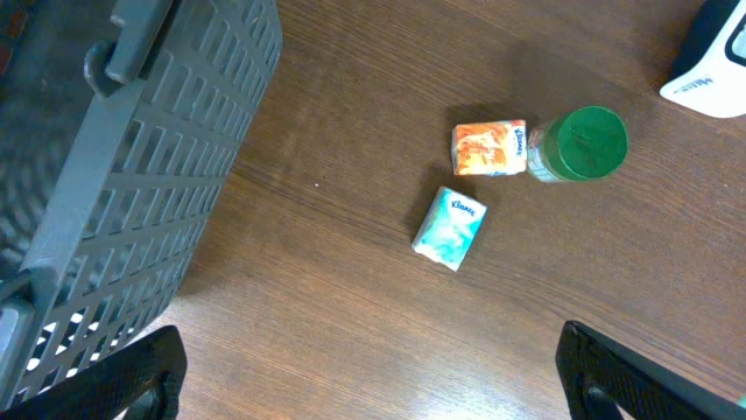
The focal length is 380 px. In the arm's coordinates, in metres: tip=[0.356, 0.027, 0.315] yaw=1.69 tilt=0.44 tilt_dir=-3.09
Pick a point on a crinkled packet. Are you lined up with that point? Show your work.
Crinkled packet: pixel (449, 229)
Spot straight below the gripper: (364, 237)
Error right in the picture: about 0.087 m
Error up in the picture: about 0.012 m
Picture right, in the arm's axes = (cos(yaw), sin(yaw)) = (cos(1.69), sin(1.69)) = (-0.119, 0.993)
Picture up, in the arm's axes = (-sin(yaw), cos(yaw)) = (-0.993, -0.119)
Move = error right * picture right + error up * picture up = 0.087 * (-0.119, 0.993) + 0.012 * (-0.993, -0.119) = (-0.022, 0.085) m
Goal = tip + move = (0.356, 0.027) + (-0.022, 0.085) = (0.334, 0.112) m
Distance to move = sqrt((-0.022)^2 + 0.085^2) = 0.088 m
Lined up (within 0.02 m)? 0.088 >= 0.02, so no
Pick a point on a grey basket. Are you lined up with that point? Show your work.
Grey basket: pixel (161, 133)
Spot straight below the gripper: (364, 237)
Error right in the picture: about -0.116 m
Error up in the picture: about 0.074 m
Picture right, in the arm's axes = (cos(yaw), sin(yaw)) = (cos(1.69), sin(1.69)) = (-0.119, 0.993)
Picture up, in the arm's axes = (-sin(yaw), cos(yaw)) = (-0.993, -0.119)
Move = error right * picture right + error up * picture up = -0.116 * (-0.119, 0.993) + 0.074 * (-0.993, -0.119) = (-0.060, -0.124) m
Goal = tip + move = (0.356, 0.027) + (-0.060, -0.124) = (0.296, -0.097) m
Distance to move = sqrt((-0.060)^2 + (-0.124)^2) = 0.138 m
Lined up (within 0.02 m)? 0.138 >= 0.02, so no
